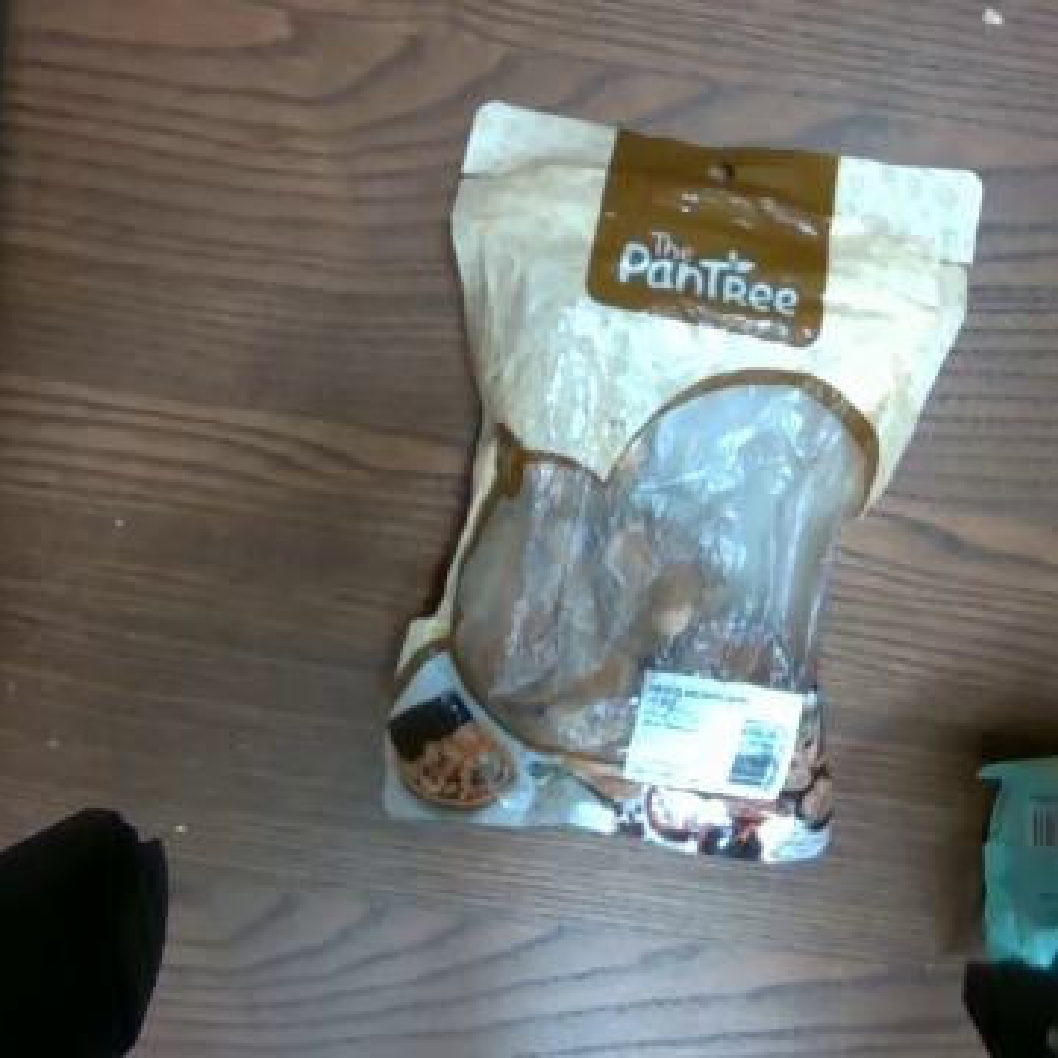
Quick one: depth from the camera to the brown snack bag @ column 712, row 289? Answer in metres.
It's roughly 0.279 metres from the lens.

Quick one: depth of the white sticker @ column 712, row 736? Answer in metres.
It's roughly 0.290 metres from the lens.

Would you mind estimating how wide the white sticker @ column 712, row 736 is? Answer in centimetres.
About 4.9 centimetres, judging by the image.

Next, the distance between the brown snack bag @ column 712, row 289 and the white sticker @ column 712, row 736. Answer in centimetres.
About 13.3 centimetres apart.

